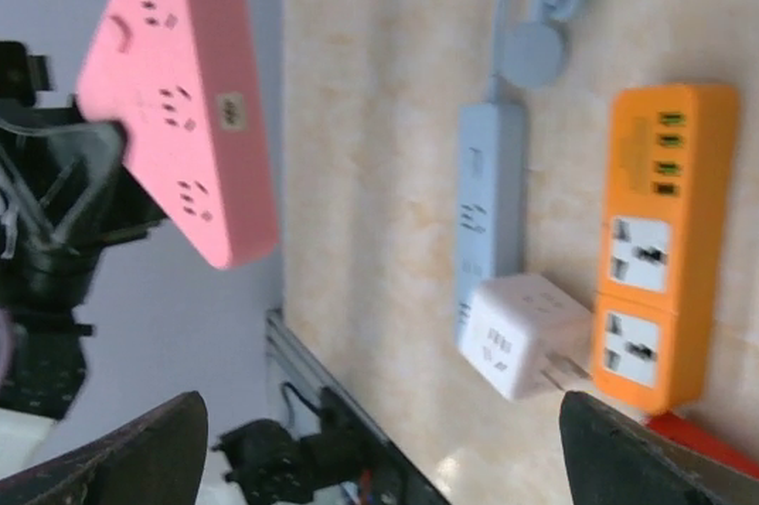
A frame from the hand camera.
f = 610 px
In the camera's view, would moving the gripper a little to the right bring it sideways nearer to the adapter at (x=673, y=135)?
(a) yes (b) no
=> (a)
In a y-up frame laid over the photo, is the y component of the offset vector from the blue power strip at (x=490, y=191) toward the pink power strip at (x=169, y=77) positive or negative?
(a) negative (b) positive
=> (b)
If the two objects were actually the same size, which would look smaller in the image, the pink power strip at (x=169, y=77) or the blue power strip at (x=490, y=191)?
(a) the blue power strip (b) the pink power strip
=> (a)
Moving from the adapter at (x=673, y=135) to the blue power strip at (x=490, y=191), does the horizontal pixel coordinate increase?
(a) no (b) yes
=> (a)
If a gradient fades the image to black at its top edge, which of the blue power strip at (x=490, y=191) or the pink power strip at (x=169, y=77) would be dimmed more?
(a) the blue power strip (b) the pink power strip
=> (b)
Suppose a gust pushed the pink power strip at (x=169, y=77) rightward in the camera's view. Would that bring it nearer to the blue power strip at (x=490, y=191) side to side?
(a) no (b) yes
=> (b)
